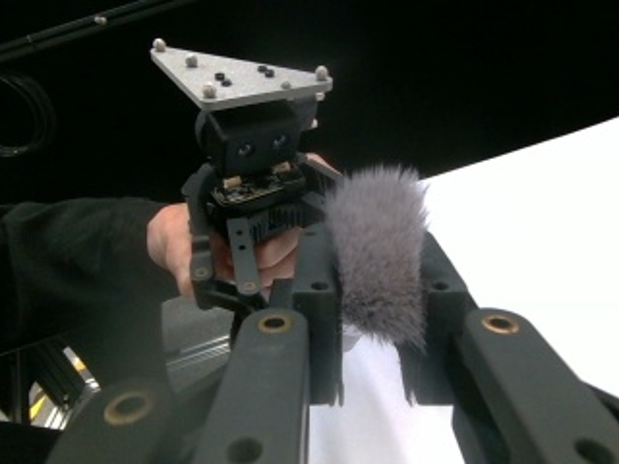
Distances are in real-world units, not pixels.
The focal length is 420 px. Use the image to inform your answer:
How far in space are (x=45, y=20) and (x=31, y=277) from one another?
3.190 feet

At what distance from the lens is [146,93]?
3.661 ft

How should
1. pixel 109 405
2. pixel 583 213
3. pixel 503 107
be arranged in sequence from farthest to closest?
1. pixel 503 107
2. pixel 583 213
3. pixel 109 405

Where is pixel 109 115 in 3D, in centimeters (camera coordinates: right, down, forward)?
(-53.2, -31.2, 113.2)

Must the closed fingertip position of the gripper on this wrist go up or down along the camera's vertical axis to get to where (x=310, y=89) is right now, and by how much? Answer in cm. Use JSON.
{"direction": "up", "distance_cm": 7.6}

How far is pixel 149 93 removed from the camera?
1.116 metres

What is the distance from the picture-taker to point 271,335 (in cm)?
6.8

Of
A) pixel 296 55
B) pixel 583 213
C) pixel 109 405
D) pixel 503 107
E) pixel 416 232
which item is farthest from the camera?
pixel 503 107

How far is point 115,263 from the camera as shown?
0.355 m

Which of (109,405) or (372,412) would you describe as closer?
(109,405)

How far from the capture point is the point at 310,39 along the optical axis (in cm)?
105.9

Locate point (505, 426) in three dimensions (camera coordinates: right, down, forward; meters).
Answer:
(0.026, 0.025, 0.054)

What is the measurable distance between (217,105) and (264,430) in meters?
0.167

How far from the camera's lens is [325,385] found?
0.266ft

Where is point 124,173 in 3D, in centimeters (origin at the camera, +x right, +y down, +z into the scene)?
(-52.0, -16.7, 120.1)

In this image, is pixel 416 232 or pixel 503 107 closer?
pixel 416 232

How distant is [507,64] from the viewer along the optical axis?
3.645 ft

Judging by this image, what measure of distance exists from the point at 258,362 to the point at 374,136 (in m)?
1.161

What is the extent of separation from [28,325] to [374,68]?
97.5 cm

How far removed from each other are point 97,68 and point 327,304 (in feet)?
4.006

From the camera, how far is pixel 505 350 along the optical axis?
6.3cm

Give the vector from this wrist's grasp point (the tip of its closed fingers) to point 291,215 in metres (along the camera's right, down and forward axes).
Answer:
(-0.023, -0.015, 0.120)

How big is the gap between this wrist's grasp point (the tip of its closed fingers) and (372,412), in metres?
0.181

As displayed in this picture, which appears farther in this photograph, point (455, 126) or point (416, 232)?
point (455, 126)

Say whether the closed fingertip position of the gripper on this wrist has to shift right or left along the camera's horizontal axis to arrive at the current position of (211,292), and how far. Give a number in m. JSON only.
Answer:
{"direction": "left", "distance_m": 0.055}

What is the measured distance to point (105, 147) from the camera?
1169mm

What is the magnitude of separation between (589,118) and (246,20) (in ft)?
3.287
